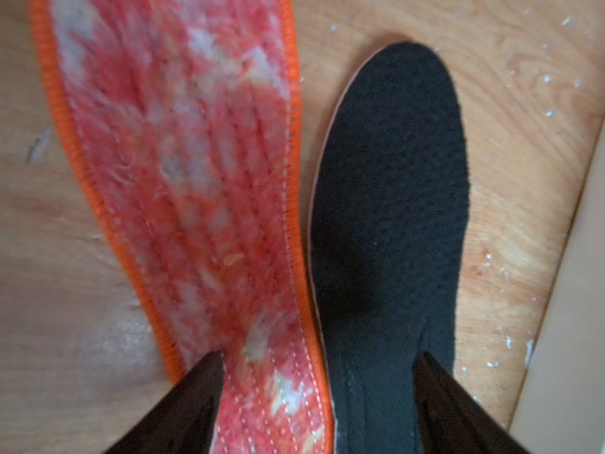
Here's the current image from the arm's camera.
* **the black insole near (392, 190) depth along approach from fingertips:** 4.3 centimeters
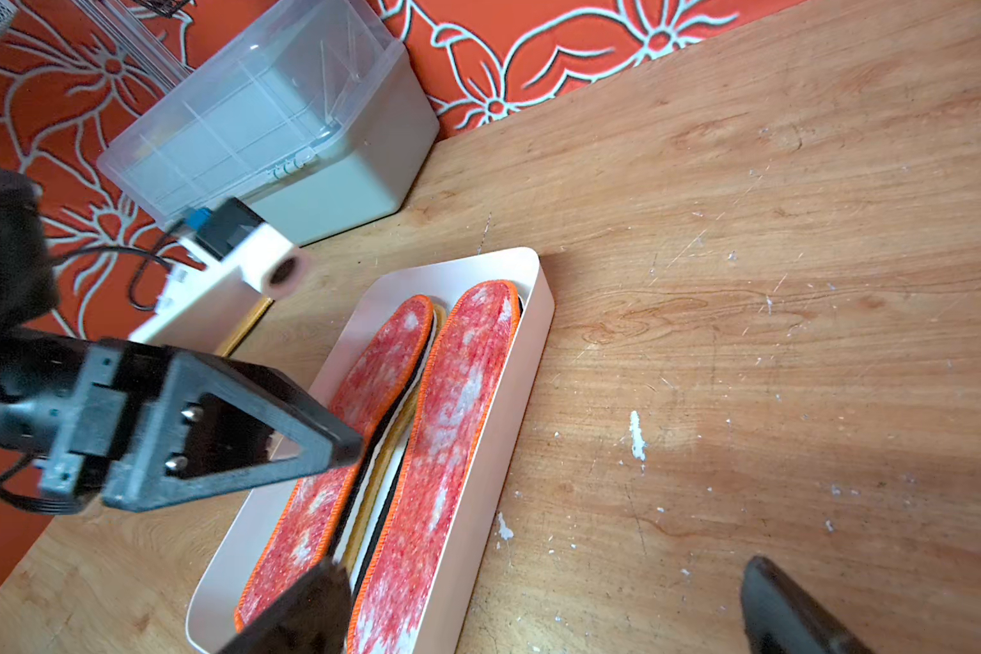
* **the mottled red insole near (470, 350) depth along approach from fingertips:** 19.7 centimeters
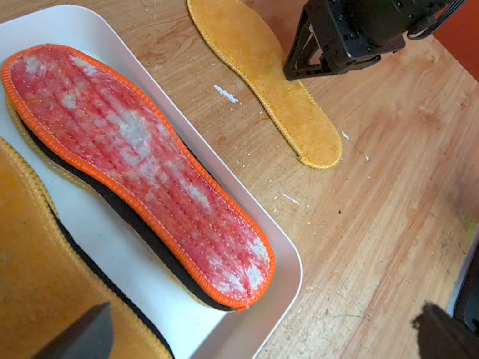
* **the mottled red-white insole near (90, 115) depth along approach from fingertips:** 14.2 centimeters
